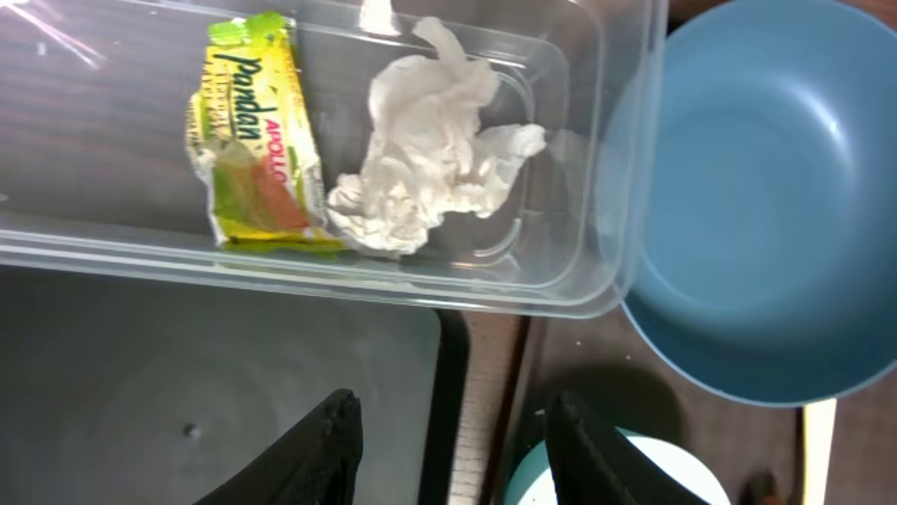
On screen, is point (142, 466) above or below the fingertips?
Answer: below
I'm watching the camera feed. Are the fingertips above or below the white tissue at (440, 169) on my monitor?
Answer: below
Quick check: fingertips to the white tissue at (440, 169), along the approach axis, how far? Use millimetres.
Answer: approx. 129 mm
